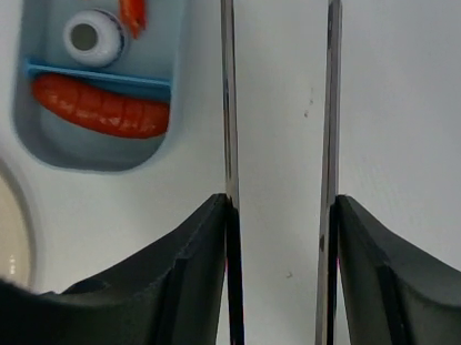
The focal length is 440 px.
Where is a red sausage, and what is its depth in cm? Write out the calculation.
Location: (96, 109)
Endpoints: (32, 90), (167, 127)
Size in pixels = √((167 − 32)² + (127 − 90)²) = 140 px
Physical size ≈ 9.1 cm
Depth = focal length × physical size / size in pixels = 440 × 9.1 / 140 = 28.6 cm
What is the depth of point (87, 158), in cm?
30.5
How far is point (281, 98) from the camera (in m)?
0.33
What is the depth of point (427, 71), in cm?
33.7
